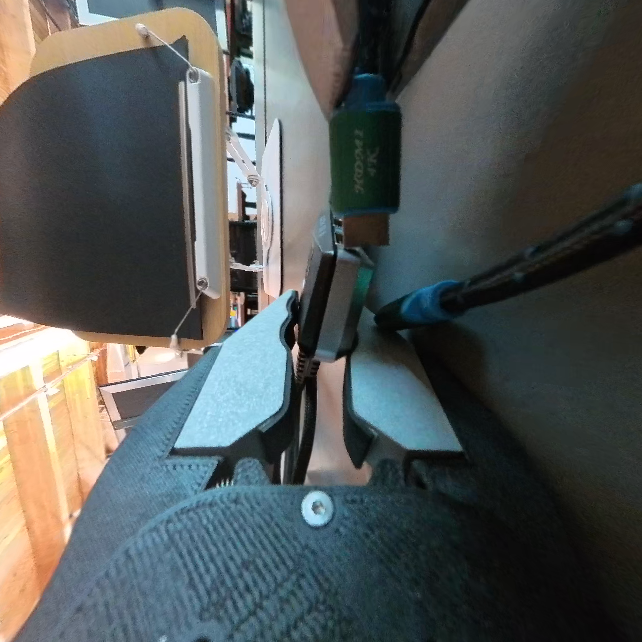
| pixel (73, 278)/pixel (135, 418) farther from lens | pixel (135, 418) |
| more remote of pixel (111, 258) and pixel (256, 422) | pixel (111, 258) |
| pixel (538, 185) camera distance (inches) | 2.5 |
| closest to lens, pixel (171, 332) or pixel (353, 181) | pixel (353, 181) |
